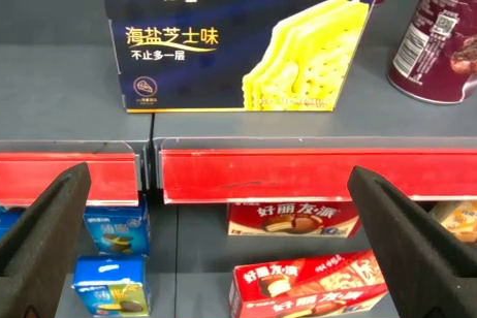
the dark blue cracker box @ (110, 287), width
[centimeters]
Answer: About 10 cm
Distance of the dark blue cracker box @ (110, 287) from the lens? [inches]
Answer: About 19 in
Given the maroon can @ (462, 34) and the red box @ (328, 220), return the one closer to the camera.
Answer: The maroon can
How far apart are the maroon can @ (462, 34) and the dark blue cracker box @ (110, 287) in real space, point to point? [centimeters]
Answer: About 46 cm
